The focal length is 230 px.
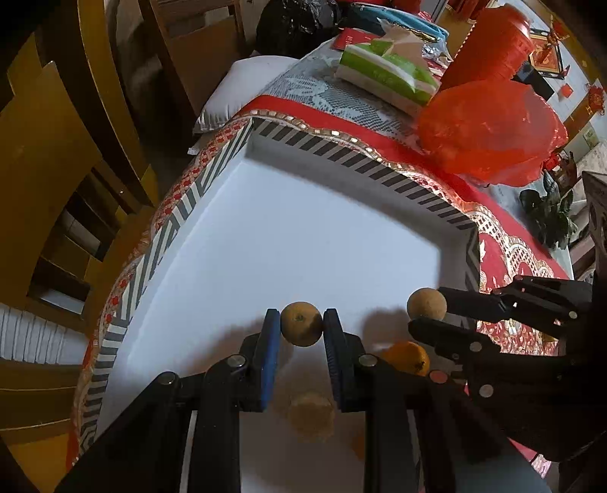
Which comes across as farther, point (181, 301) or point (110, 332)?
point (181, 301)

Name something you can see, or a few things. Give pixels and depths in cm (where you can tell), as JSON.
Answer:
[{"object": "striped-rim tray", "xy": [364, 163], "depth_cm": 17.3}, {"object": "brown round fruit", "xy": [302, 323], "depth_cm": 11.6}, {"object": "red tablecloth", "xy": [505, 262]}, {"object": "orange", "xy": [408, 357], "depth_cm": 12.3}, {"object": "pale fruit", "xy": [311, 417], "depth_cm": 10.8}]

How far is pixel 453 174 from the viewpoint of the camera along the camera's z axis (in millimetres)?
248

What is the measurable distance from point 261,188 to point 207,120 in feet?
1.587

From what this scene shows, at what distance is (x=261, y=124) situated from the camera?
16.8 centimetres

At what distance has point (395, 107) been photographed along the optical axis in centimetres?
29.3

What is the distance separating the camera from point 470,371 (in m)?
0.078

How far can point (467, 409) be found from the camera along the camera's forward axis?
46mm

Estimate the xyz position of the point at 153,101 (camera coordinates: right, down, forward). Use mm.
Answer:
(-419, -434, 453)

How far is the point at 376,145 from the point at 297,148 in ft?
0.350

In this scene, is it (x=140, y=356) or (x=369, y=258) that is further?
(x=369, y=258)

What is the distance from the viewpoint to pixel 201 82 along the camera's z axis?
45.0 centimetres

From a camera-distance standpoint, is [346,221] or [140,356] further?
[346,221]

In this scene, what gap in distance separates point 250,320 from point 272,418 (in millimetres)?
67

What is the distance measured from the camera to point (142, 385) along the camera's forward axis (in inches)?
4.33

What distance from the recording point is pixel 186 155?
26.10 inches

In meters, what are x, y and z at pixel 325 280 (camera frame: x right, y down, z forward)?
(0.017, 0.018, 0.161)

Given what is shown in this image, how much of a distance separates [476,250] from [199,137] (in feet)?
2.259
